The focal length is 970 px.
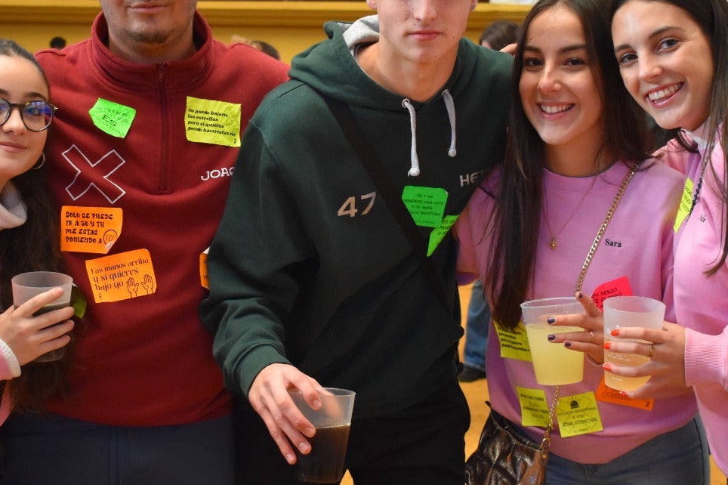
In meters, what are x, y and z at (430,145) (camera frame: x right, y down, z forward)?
(0.15, -0.22, 2.21)

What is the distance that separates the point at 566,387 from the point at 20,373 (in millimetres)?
1188

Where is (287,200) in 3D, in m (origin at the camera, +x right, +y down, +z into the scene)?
(-0.17, -0.09, 2.13)

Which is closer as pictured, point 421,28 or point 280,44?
point 421,28

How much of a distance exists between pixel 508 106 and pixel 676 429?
823 millimetres

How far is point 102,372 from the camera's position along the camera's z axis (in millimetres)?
2181

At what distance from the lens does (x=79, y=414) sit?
221cm

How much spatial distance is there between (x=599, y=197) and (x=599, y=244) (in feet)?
0.36

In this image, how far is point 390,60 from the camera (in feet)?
7.11

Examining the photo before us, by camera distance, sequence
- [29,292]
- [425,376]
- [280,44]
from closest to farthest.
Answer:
[29,292], [425,376], [280,44]

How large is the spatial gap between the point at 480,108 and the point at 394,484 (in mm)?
906

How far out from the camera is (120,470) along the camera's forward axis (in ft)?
7.18

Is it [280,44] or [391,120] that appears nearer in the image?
[391,120]

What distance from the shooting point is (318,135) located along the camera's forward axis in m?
2.14

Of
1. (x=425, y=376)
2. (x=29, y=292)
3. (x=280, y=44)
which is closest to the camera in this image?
(x=29, y=292)

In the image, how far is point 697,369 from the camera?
1884 millimetres

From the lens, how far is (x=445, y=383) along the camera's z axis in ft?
7.77

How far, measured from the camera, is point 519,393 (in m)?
2.26

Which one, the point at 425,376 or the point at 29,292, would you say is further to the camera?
the point at 425,376

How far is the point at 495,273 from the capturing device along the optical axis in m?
2.25

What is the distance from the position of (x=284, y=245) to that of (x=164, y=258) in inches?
11.8

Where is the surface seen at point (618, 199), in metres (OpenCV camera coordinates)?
(0.57, -0.10, 2.18)

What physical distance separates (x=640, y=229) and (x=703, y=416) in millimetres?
415
